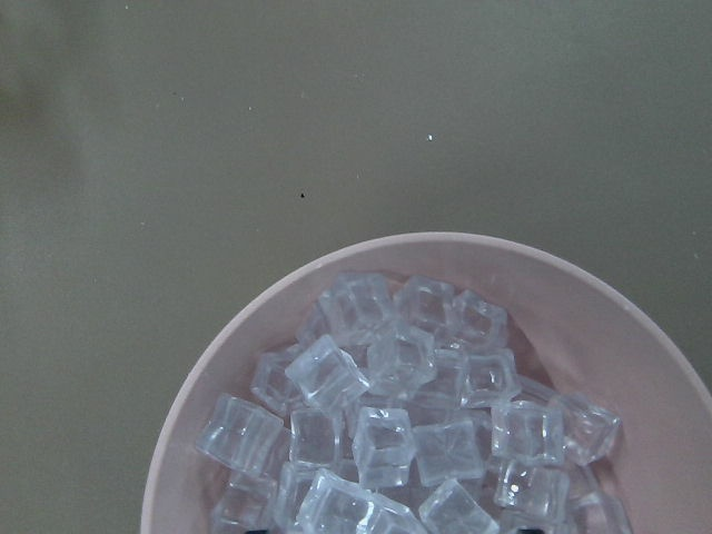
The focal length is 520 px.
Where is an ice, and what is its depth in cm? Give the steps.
Position in the image: (527, 428)
Endpoints: (493, 432), (562, 432)
Apparent size = 562 − 493 = 69 px
Actual size ≈ 2.8 cm
Distance from the camera = focal length × actual size ÷ apparent size = 520 × 2.8 ÷ 69 = 21.1 cm
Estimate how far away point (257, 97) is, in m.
0.308
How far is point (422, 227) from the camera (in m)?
0.289
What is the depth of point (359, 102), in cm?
30.5
